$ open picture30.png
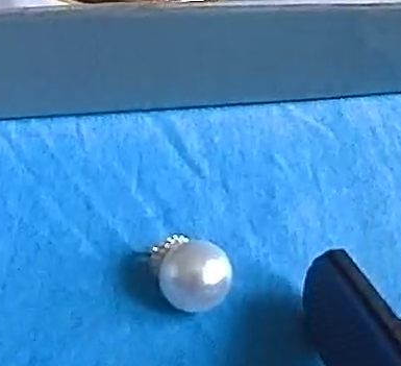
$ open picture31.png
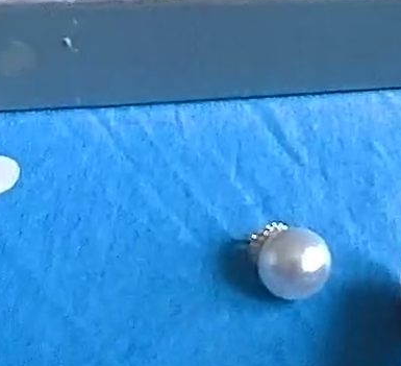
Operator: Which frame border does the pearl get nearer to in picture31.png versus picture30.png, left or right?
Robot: right
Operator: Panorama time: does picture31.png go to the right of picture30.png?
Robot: no
